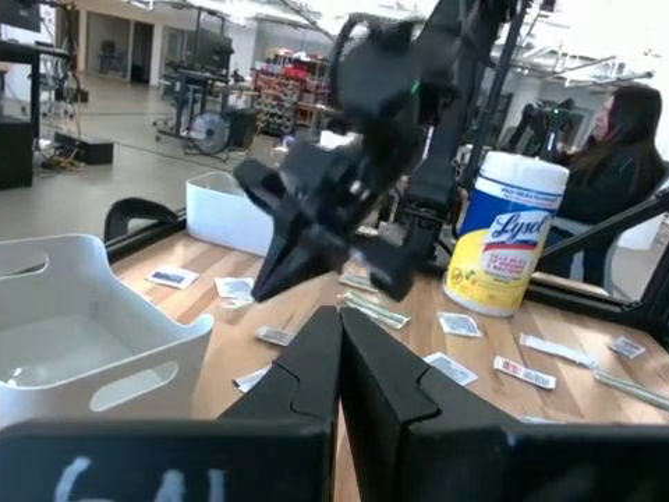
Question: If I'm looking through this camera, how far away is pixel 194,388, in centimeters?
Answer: 32.9

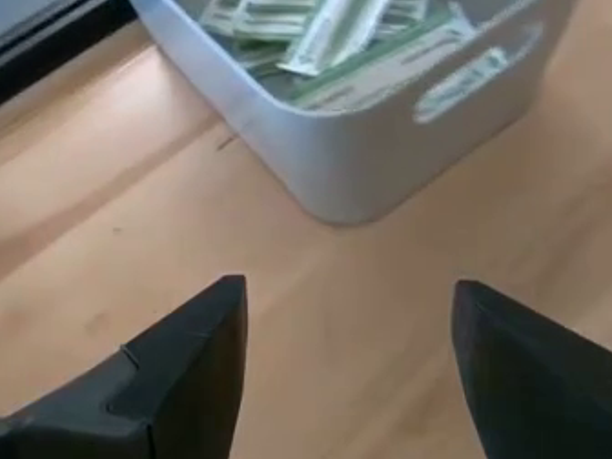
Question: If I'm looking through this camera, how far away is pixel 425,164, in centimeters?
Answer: 22.9

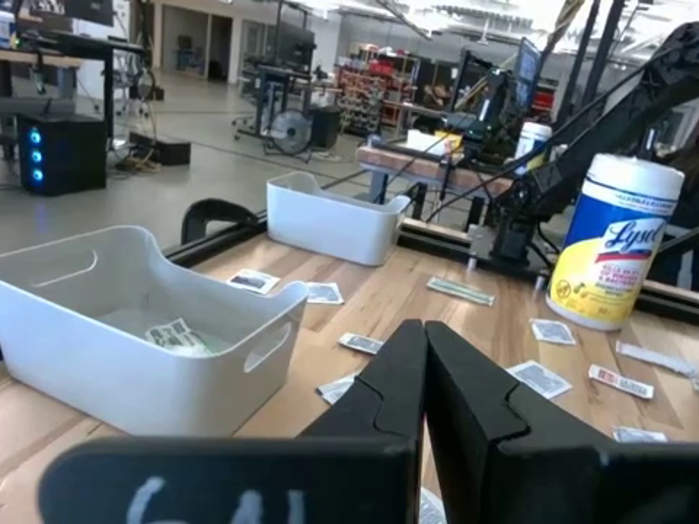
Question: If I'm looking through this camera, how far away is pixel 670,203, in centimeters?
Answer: 53.9

